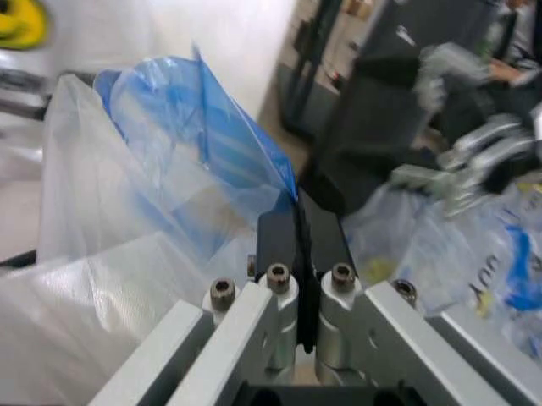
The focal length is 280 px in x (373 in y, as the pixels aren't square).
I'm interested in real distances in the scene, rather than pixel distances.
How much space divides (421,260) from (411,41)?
0.344 m

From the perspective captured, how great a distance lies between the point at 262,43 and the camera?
0.584 metres

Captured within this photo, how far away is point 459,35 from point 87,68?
2.120 feet

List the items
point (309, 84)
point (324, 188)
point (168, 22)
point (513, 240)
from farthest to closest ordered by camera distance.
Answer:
point (309, 84) → point (324, 188) → point (513, 240) → point (168, 22)

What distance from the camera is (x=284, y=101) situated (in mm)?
1185

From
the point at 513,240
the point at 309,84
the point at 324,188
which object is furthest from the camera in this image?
the point at 309,84

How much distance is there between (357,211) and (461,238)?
0.718ft

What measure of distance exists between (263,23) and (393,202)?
41.9 cm

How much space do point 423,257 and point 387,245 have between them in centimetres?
8.3

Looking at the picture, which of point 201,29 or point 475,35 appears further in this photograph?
point 475,35

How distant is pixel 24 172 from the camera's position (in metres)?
0.360

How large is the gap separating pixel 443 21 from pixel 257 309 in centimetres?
65.4

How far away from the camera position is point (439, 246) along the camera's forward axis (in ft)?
1.824

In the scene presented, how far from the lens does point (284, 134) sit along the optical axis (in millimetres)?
1145

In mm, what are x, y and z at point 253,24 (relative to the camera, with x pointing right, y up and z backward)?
(-33, 263, -534)

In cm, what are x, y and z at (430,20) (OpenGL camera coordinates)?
(32.4, 27.9, -55.4)

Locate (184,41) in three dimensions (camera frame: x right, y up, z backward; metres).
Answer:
(-0.141, 0.199, -0.448)

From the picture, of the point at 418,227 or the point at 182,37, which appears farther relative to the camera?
the point at 418,227

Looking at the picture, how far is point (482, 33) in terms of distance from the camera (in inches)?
21.44

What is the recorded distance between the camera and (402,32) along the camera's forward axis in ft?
1.919

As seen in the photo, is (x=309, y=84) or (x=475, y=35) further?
(x=309, y=84)

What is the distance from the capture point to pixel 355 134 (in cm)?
69.0

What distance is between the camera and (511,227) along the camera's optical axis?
0.515 metres
